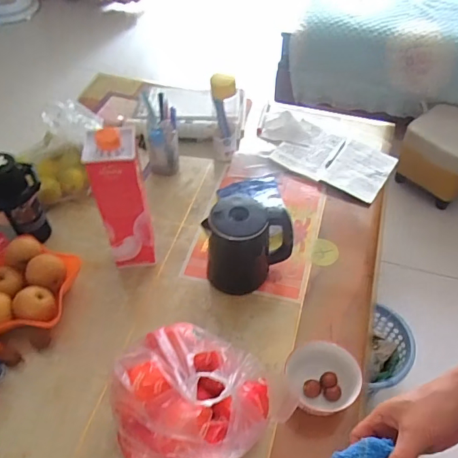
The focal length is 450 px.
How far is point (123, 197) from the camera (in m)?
0.830
